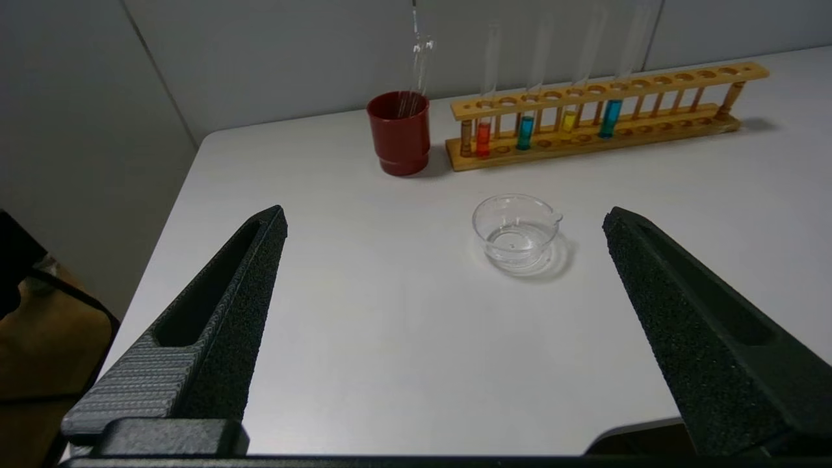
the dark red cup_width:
0.073 m
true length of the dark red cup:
0.113 m
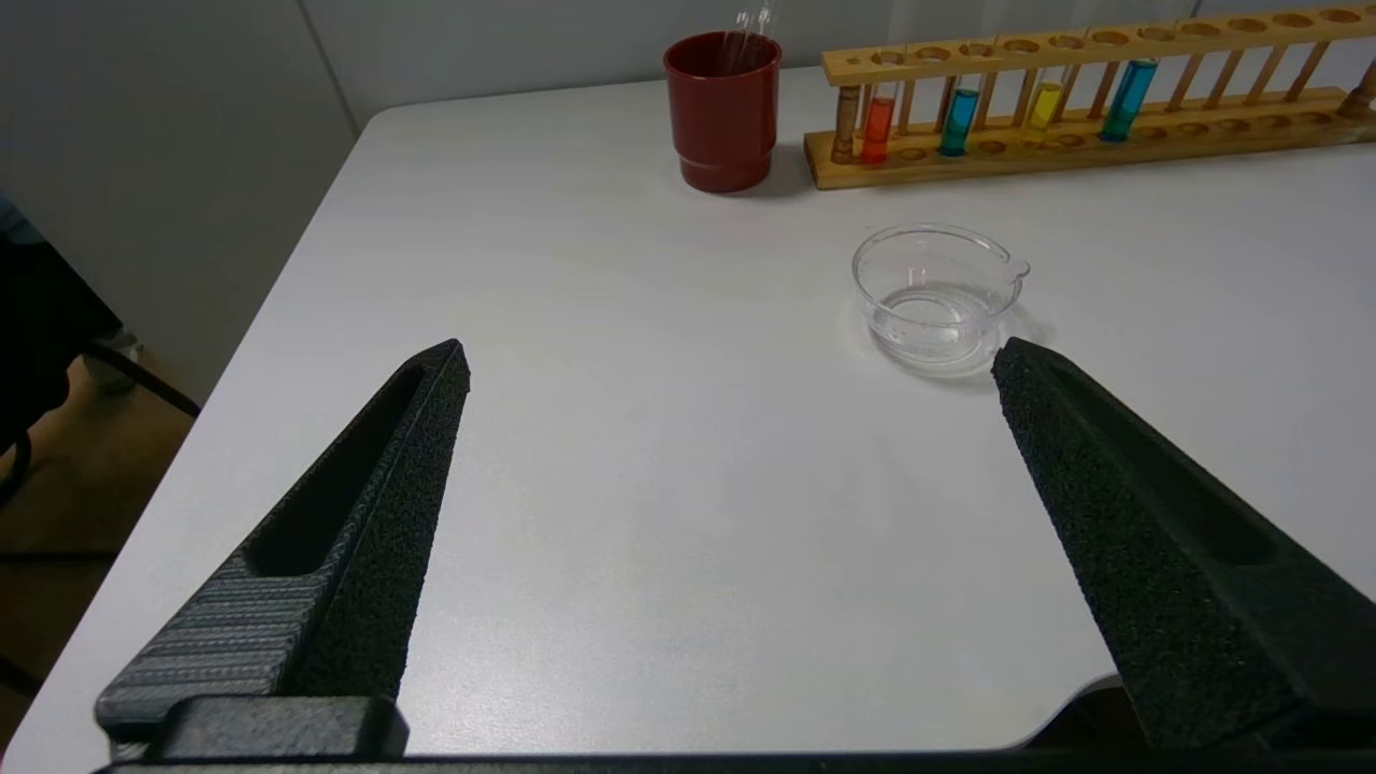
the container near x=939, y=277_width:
0.091 m
